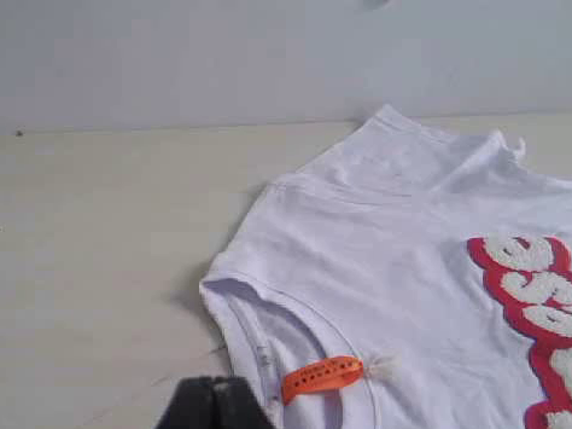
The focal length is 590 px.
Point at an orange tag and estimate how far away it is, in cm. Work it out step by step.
Location: (321, 378)
Edges: (281, 388), (363, 365)
Apparent span = √((363 - 281)² + (388 - 365)²) = 85 px
True span ≈ 5.1 cm
Depth = focal length × true span / apparent span = 590 × 5.1 / 85 = 35.4 cm
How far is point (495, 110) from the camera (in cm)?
67.2
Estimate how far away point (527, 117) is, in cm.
66.0
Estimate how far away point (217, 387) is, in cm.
11.0
